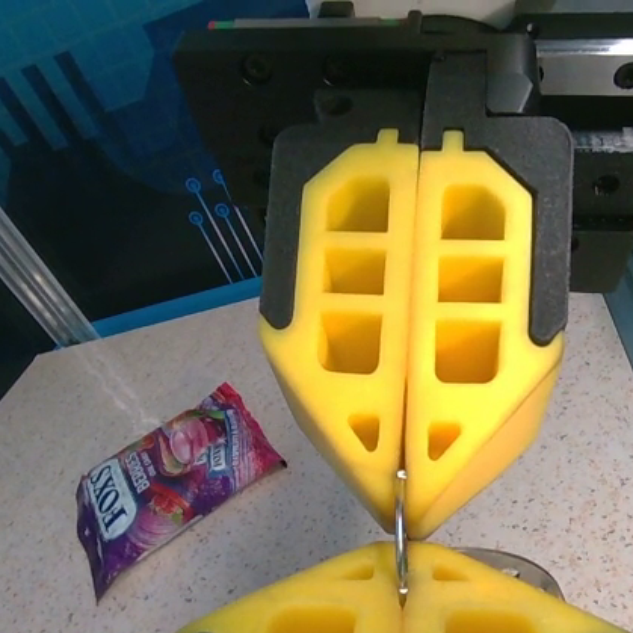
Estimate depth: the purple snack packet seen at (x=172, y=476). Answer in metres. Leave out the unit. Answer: 0.448
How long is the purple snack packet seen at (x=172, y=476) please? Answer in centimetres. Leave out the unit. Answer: 16.3
